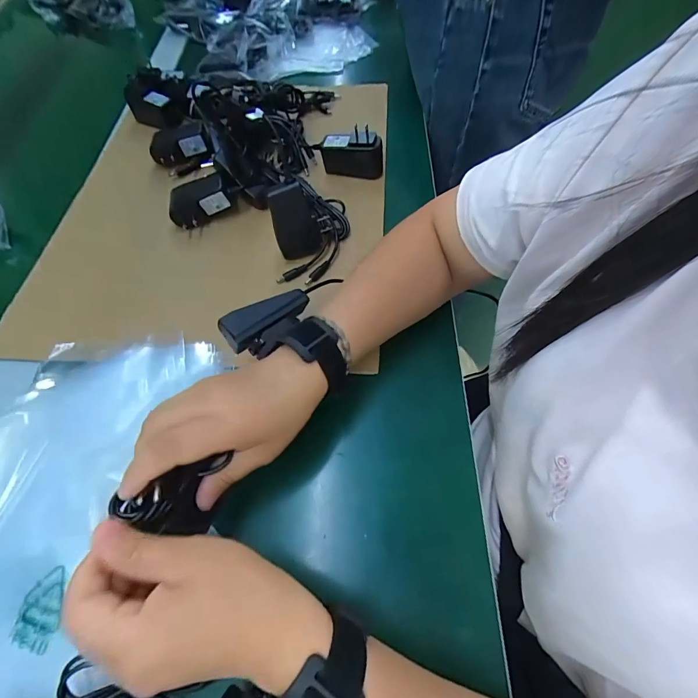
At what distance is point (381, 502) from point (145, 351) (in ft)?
0.876

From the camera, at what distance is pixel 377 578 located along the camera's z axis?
34.3 cm

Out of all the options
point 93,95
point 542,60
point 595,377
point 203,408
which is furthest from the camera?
point 93,95

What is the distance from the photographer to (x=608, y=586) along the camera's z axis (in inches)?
6.99

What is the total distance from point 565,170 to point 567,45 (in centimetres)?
38.1

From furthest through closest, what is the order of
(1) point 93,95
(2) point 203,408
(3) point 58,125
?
(3) point 58,125 → (1) point 93,95 → (2) point 203,408

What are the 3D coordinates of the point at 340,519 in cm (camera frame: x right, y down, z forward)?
(-0.8, 16.0, 36.3)

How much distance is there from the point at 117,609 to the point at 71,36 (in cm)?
116.8

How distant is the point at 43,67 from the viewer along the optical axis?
103.4 centimetres

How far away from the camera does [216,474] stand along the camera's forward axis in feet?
0.808

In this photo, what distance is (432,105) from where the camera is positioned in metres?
0.501

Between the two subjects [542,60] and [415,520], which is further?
[542,60]

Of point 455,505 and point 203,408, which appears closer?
point 203,408

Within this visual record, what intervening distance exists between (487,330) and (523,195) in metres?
0.330

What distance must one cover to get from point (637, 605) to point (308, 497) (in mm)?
261

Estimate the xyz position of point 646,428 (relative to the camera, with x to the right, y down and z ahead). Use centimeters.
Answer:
(14.0, 3.7, 18.1)

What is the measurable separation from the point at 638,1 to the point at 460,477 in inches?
22.87

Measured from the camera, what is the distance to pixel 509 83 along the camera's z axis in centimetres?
46.5

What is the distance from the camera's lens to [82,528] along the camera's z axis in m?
0.293

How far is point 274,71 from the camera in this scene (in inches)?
23.38

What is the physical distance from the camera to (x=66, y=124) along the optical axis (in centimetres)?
123.6

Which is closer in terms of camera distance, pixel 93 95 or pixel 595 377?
pixel 595 377

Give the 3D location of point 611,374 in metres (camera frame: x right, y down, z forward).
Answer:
(0.135, 0.013, 0.198)
